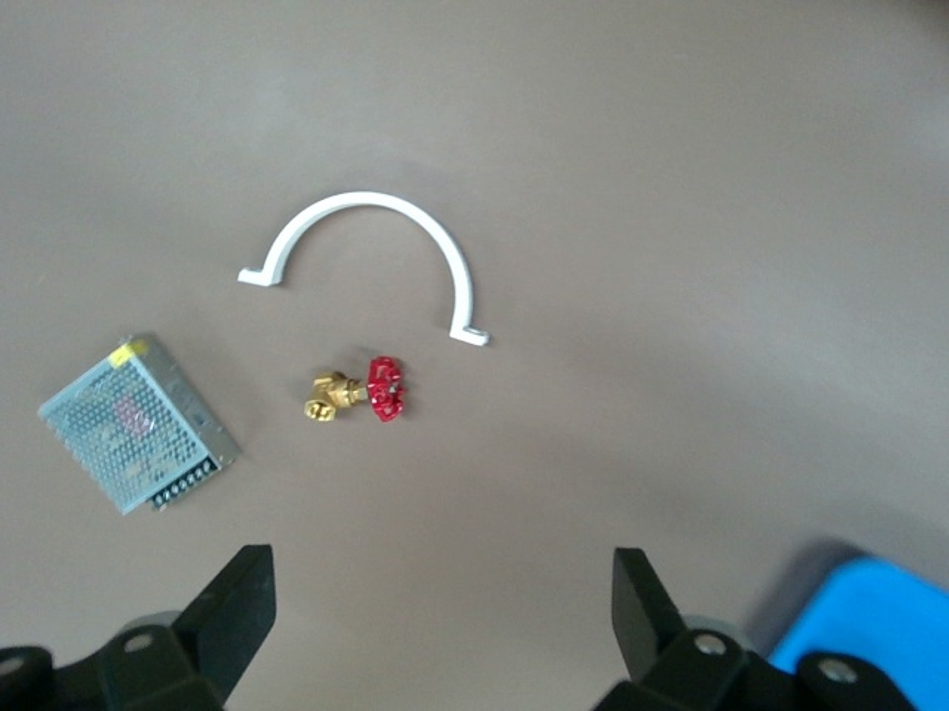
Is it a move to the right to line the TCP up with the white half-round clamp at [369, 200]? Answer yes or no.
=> no
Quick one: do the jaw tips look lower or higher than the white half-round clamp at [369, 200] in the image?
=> The jaw tips are lower in the image.
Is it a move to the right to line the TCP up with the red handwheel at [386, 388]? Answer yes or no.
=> no
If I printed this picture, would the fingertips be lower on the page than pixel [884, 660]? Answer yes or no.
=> No.
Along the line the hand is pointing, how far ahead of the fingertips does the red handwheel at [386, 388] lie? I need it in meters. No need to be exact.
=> 0.28m or so.
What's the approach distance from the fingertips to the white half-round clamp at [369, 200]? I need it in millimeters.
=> Still 293mm.
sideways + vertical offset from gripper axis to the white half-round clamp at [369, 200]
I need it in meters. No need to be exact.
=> The gripper should go 0.07m to the left and 0.16m up.
